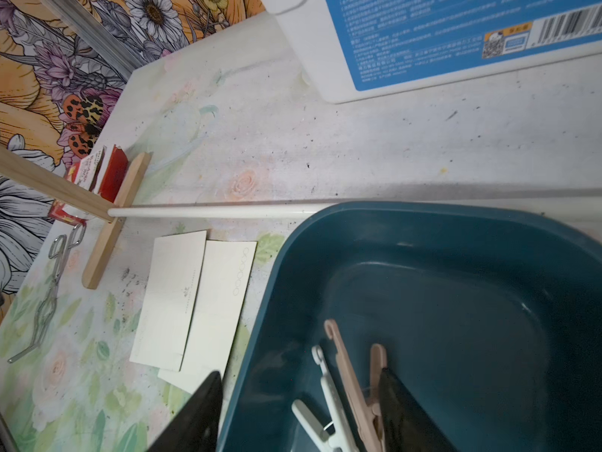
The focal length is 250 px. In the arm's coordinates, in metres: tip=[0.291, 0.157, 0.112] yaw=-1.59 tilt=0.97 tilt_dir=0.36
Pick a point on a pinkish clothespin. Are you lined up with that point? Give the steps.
Pinkish clothespin: pixel (350, 376)
Spot straight below the gripper: (367, 369)
Error right in the image ≈ -0.006 m
Error up in the image ≈ -0.003 m
Image right, in the arm's axes = (cos(yaw), sin(yaw)) = (cos(-1.59), sin(-1.59)) = (-0.019, -1.000)
Image up, in the arm's axes = (-sin(yaw), cos(yaw)) = (1.000, -0.019)
Move = error right × image right + error up × image up = -0.006 × (-0.019, -1.000) + (-0.003) × (1.000, -0.019) = (-0.003, 0.006) m
Target = tip + move = (0.291, 0.157) + (-0.003, 0.006) = (0.288, 0.163) m
Distance to move = √((-0.003)² + 0.006²) = 0.007 m
Lined up (within 0.02 m)? 0.007 < 0.02, so yes
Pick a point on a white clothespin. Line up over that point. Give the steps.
White clothespin: pixel (334, 408)
Spot straight below the gripper: (367, 369)
Error right in the image ≈ -0.021 m
Error up in the image ≈ -0.021 m
Image right, in the arm's axes = (cos(yaw), sin(yaw)) = (cos(-1.59), sin(-1.59)) = (-0.019, -1.000)
Image up, in the arm's axes = (-sin(yaw), cos(yaw)) = (1.000, -0.019)
Move = error right × image right + error up × image up = -0.021 × (-0.019, -1.000) + (-0.021) × (1.000, -0.019) = (-0.021, 0.021) m
Target = tip + move = (0.291, 0.157) + (-0.021, 0.021) = (0.270, 0.178) m
Distance to move = √((-0.021)² + 0.021²) = 0.030 m
Lined up already (within 0.02 m)? 0.030 ≥ 0.02, so no
